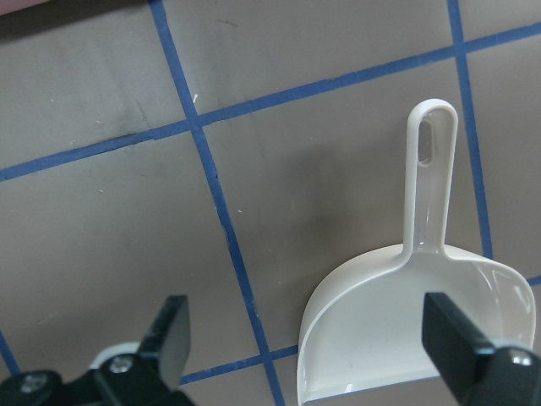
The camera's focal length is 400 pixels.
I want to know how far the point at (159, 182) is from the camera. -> Roughly 13.8 in.
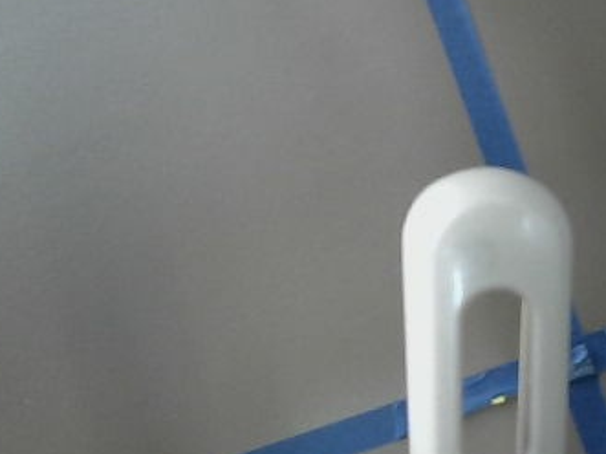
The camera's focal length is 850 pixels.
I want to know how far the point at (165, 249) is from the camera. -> Roughly 10.2 in.
